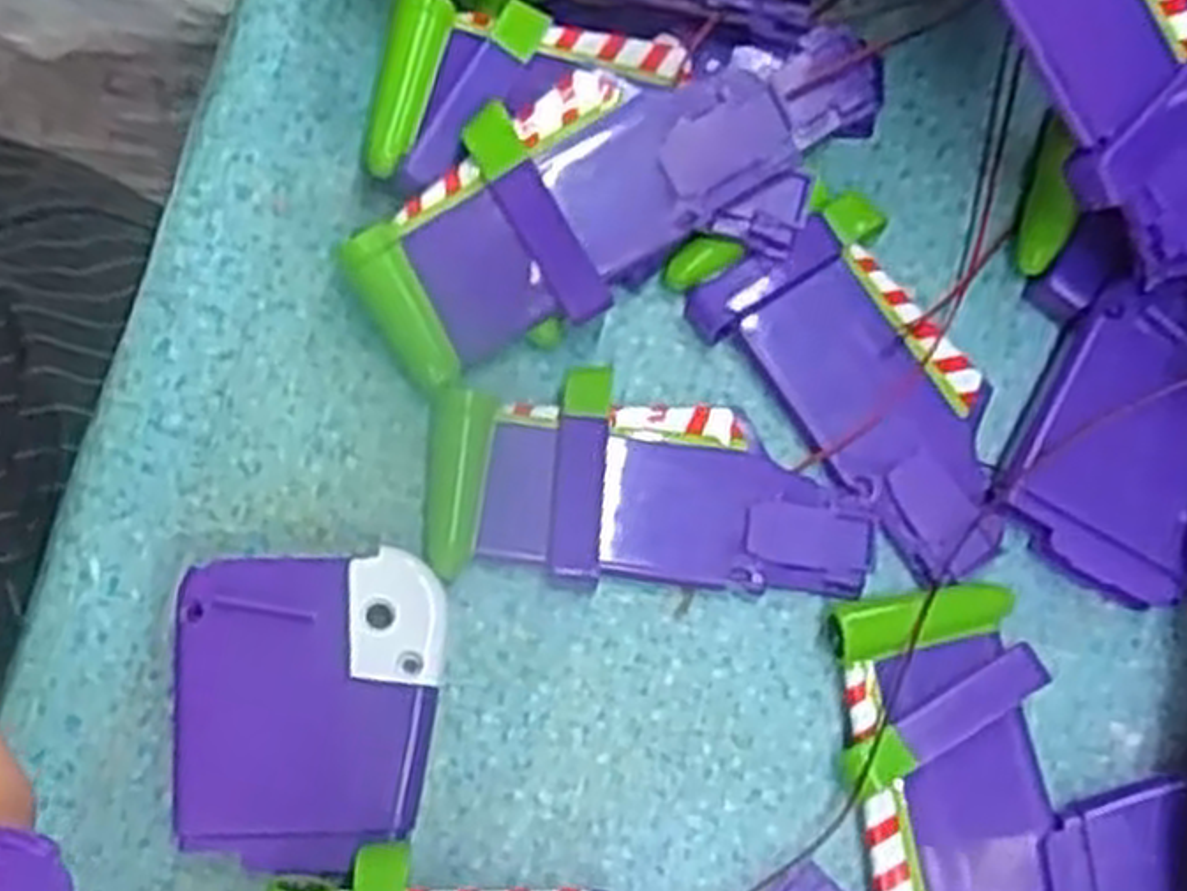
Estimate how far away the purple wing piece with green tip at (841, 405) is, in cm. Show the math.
Endpoints: (700, 237), (989, 564)
Actual size: about 9.0 cm
Size in the image = sqrt((989 - 700)^2 + (564 - 237)^2) = 436 px
Focal length: about 1400 px
Distance from the camera = focal length * actual size / size in the image = 1400 * 9.0 / 436 = 28.9 cm
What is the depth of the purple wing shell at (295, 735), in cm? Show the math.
Endpoints: (316, 555), (314, 878)
Actual size: about 6.3 cm
Size in the image = sqrt((316 - 314)^2 + (878 - 555)^2) = 323 px
Distance from the camera = focal length * actual size / size in the image = 1400 * 6.3 / 323 = 27.3 cm
